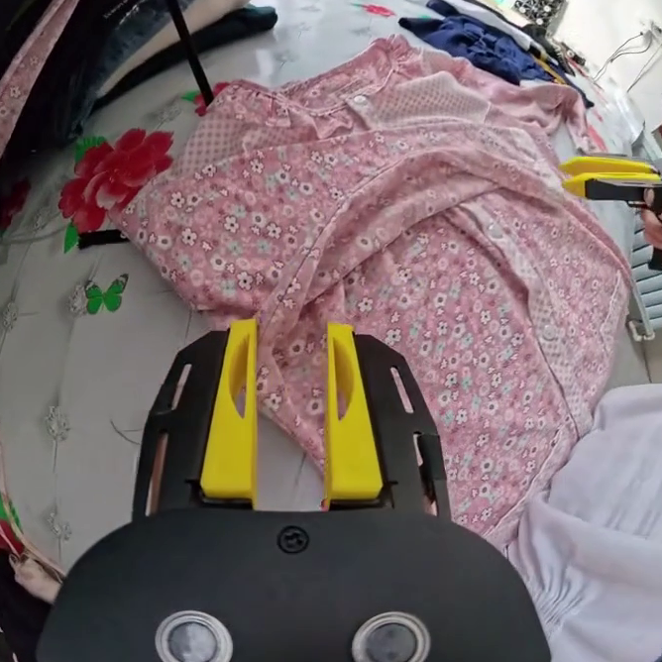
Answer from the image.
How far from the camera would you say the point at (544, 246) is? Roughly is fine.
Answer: 30 centimeters
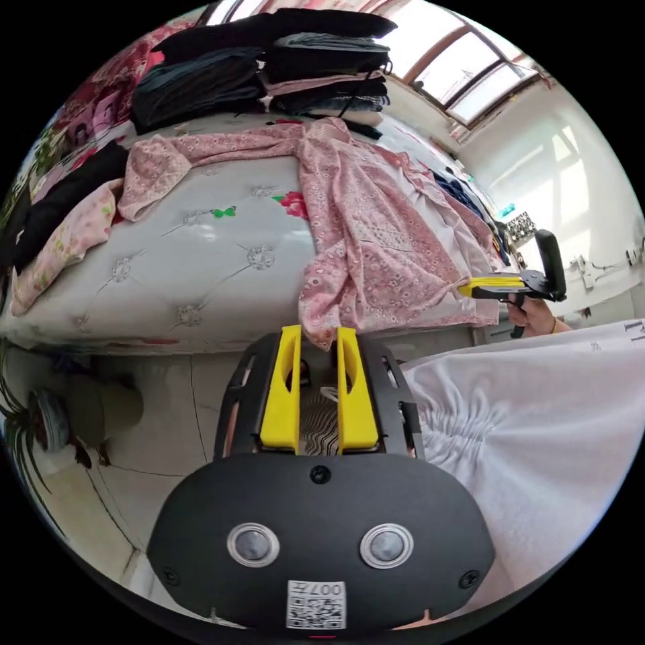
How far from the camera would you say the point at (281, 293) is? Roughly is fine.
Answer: 25 centimeters
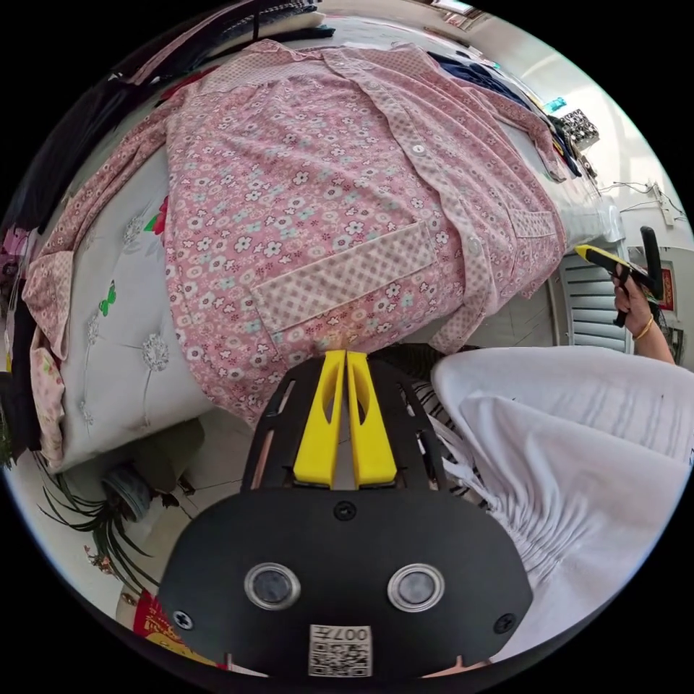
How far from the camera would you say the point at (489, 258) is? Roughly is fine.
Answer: 19 centimeters
